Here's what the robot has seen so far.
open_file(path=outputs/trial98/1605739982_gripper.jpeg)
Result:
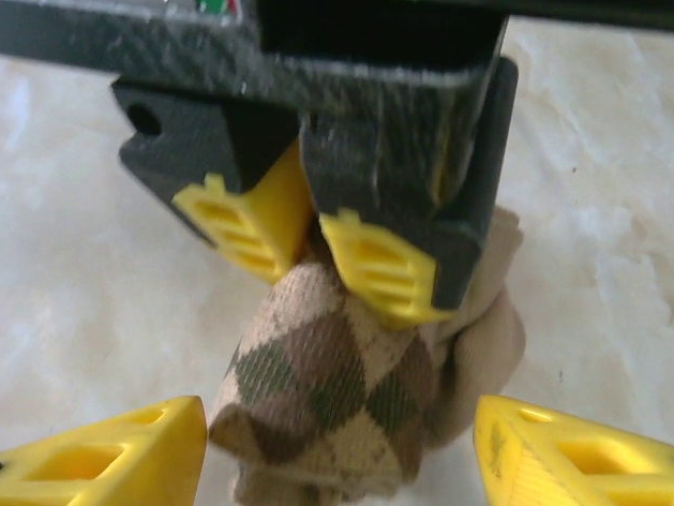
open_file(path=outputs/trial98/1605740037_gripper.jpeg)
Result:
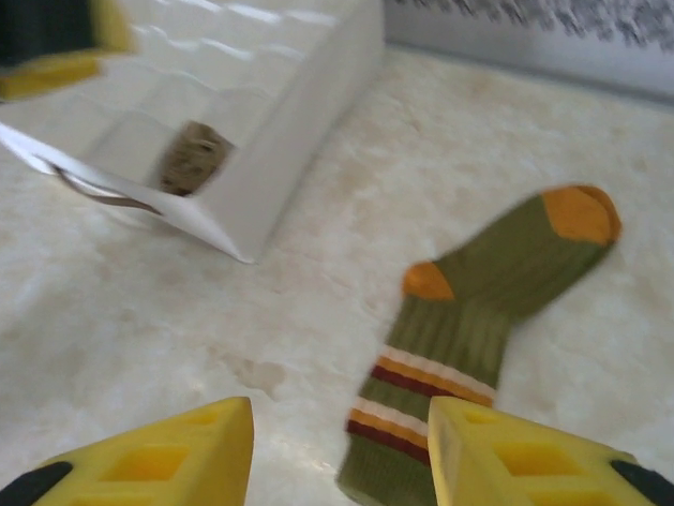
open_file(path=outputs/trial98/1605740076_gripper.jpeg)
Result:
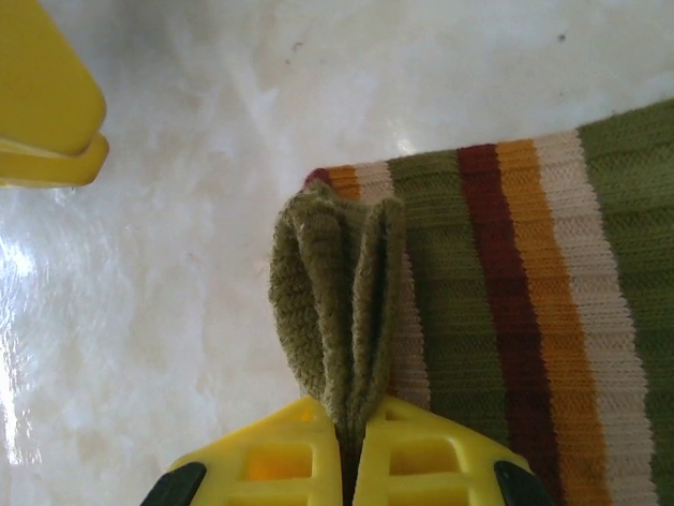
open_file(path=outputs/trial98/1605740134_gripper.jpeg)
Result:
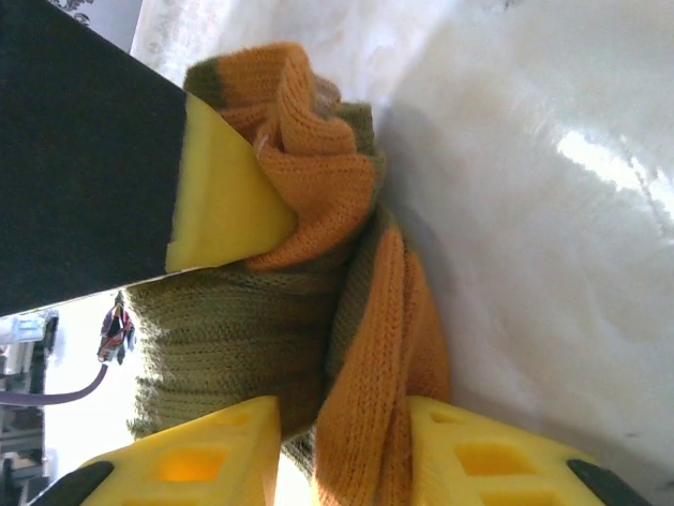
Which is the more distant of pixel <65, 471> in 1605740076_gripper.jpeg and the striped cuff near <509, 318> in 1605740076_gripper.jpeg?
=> pixel <65, 471> in 1605740076_gripper.jpeg
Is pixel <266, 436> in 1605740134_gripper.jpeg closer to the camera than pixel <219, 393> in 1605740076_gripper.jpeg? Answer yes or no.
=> yes
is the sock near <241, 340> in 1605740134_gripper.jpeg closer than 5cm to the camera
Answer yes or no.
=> no
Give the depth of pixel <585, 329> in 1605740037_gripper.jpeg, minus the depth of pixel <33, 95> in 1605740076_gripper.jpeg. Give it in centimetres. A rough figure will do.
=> 26cm
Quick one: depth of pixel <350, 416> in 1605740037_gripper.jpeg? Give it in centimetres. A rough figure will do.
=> 31cm
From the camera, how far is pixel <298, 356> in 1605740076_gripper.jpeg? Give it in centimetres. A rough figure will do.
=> 8cm
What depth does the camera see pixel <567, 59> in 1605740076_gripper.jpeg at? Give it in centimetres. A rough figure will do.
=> 11cm
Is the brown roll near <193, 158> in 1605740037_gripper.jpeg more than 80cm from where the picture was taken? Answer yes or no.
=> no
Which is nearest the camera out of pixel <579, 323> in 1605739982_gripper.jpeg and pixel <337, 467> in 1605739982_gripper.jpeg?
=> pixel <337, 467> in 1605739982_gripper.jpeg
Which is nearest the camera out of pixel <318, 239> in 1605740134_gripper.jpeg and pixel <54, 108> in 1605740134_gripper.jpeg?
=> pixel <54, 108> in 1605740134_gripper.jpeg
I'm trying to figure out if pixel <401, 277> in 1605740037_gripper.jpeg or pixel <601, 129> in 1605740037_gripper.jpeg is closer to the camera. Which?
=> pixel <401, 277> in 1605740037_gripper.jpeg
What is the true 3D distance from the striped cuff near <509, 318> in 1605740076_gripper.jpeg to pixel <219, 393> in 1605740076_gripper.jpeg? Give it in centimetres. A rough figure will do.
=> 9cm
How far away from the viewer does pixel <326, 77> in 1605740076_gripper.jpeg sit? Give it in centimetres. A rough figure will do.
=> 14cm
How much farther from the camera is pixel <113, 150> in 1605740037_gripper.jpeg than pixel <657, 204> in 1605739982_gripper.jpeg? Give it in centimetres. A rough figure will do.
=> 20cm
